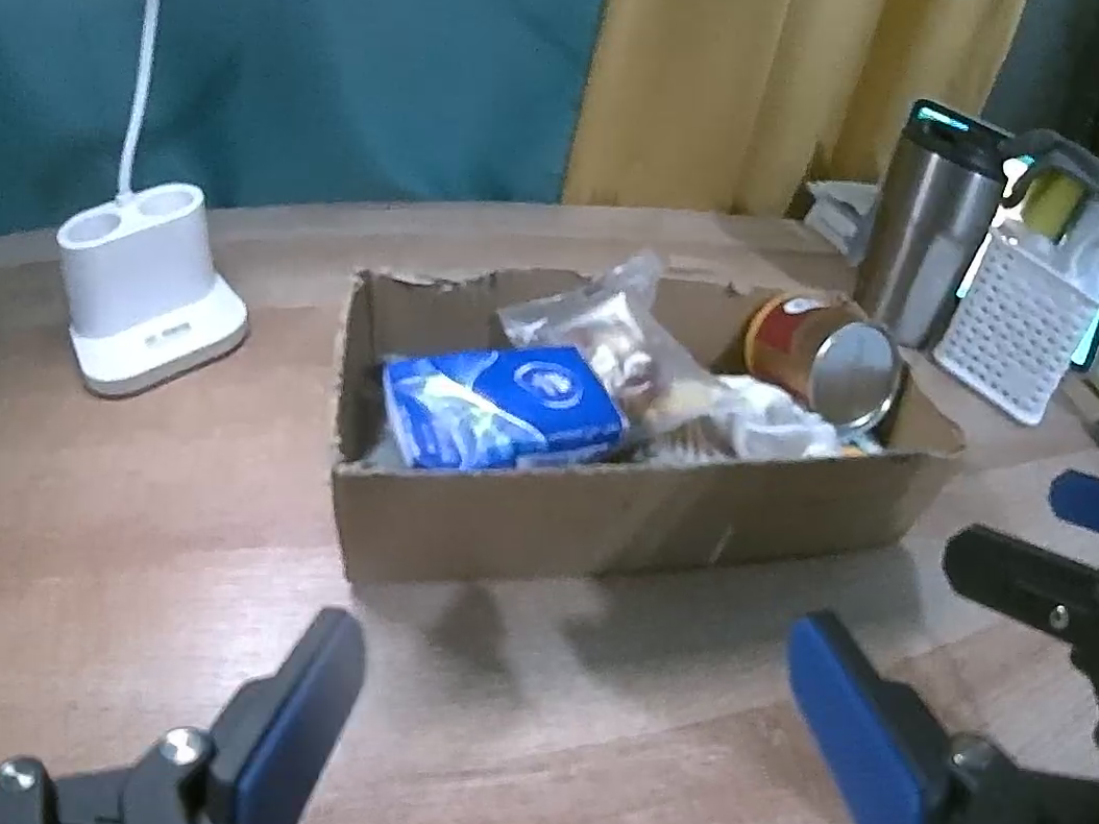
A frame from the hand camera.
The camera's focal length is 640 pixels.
Actual length of the blue packet at (514, 406), please. Report lengths in mm.
Answer: It comes to about 75 mm.
Which is nearer in depth, the tin can at (827, 354) or the cardboard box at (584, 518)?
Answer: The cardboard box is nearer.
Of the two, the white perforated basket at (1019, 325) and the blue packet at (514, 406), which is closest to the camera?
Answer: The blue packet, I think.
